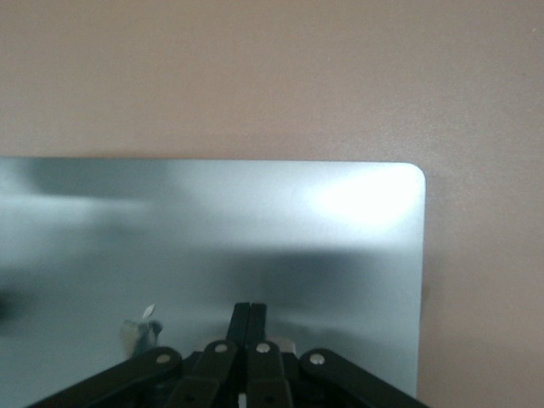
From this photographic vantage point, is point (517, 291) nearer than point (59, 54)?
Yes

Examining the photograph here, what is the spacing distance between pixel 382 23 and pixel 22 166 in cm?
24.2

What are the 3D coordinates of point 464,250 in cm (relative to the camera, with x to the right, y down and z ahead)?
(9.7, 2.3, 16.6)

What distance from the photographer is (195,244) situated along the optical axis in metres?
0.189

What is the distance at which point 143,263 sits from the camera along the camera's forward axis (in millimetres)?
196

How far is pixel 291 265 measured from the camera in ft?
0.579

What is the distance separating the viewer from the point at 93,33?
0.727 feet

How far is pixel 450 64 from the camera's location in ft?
0.560

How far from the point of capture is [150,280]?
0.195 metres

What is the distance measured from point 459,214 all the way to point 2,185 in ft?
0.938

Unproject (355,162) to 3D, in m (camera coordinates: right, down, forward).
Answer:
(0.042, -0.022, 0.169)

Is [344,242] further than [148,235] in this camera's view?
No

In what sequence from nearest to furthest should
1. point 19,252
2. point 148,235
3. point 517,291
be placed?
point 517,291 < point 148,235 < point 19,252

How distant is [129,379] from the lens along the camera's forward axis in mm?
99

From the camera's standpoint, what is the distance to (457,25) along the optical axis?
0.171 metres

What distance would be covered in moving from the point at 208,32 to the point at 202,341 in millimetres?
185

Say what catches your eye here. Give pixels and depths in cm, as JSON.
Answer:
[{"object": "lid", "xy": [213, 222], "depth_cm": 18.6}]

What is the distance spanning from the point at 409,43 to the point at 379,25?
0.064ft
